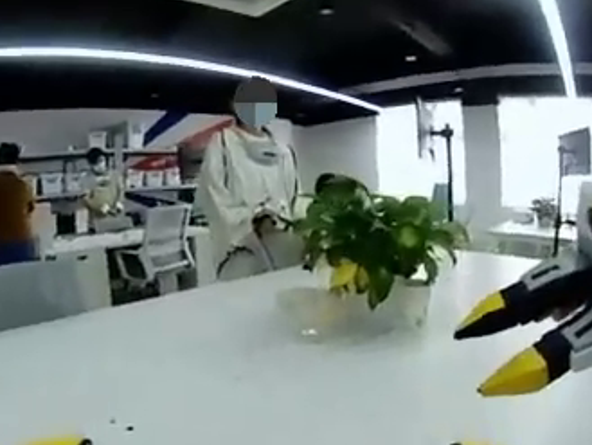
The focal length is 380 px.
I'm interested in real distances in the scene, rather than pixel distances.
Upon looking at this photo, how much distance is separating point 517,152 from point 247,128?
4.489 metres

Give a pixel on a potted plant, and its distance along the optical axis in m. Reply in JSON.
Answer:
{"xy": [380, 240], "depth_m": 0.755}

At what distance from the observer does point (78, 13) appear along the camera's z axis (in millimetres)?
2686

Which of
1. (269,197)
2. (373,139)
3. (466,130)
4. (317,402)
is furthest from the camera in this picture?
(373,139)

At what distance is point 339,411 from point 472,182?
5366mm

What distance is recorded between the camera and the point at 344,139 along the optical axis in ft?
20.257

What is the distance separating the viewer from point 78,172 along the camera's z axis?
15.589 ft

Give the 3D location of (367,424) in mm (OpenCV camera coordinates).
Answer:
(100, 265, 449)

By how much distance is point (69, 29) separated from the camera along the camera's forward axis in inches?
114.97

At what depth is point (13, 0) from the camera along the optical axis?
208.5 cm

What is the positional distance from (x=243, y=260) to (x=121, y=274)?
1.822m

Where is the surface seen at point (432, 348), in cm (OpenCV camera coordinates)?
(27.4, 24.2, 68.9)

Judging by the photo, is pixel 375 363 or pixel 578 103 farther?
pixel 578 103

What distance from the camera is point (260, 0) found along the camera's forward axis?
2620 mm

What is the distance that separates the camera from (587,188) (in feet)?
0.663

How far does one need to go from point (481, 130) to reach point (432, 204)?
513.4 centimetres

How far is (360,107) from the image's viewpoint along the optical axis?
6020 millimetres

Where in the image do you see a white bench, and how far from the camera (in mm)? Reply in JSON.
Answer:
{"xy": [209, 399], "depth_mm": 521}

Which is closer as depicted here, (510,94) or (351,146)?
(510,94)
